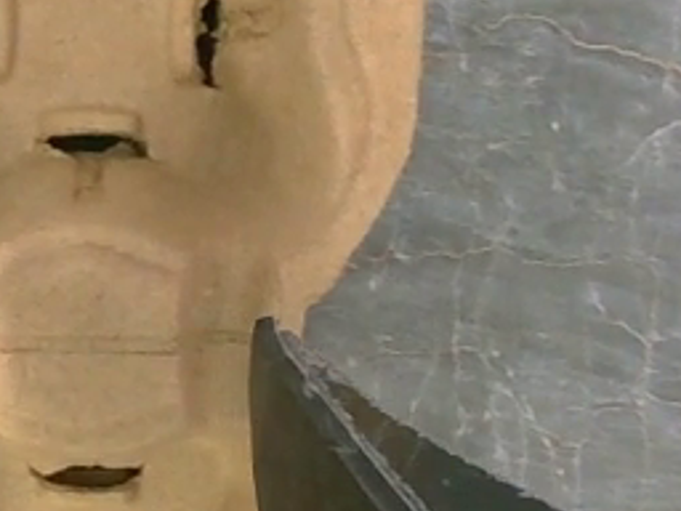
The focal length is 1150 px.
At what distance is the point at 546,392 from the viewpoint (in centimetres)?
28.8

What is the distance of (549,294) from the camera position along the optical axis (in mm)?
286

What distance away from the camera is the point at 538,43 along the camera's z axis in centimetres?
27.9

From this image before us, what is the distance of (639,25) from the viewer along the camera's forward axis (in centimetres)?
28.4

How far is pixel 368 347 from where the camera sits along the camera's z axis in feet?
0.909

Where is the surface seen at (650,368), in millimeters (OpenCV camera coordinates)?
(70, 26, 293)

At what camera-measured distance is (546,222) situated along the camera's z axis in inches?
11.17

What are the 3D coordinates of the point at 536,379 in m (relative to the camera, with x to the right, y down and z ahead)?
(0.044, 0.029, 0.287)

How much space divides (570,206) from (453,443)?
0.062 meters

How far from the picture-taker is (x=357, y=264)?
0.275 meters

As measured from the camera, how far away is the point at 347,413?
0.115 m

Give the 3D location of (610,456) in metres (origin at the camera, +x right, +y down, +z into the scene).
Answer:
(0.061, 0.047, 0.293)

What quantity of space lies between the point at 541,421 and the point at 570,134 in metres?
0.068

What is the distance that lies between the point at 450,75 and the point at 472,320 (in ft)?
0.187

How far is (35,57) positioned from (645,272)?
0.167 metres

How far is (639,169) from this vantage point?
0.943 feet
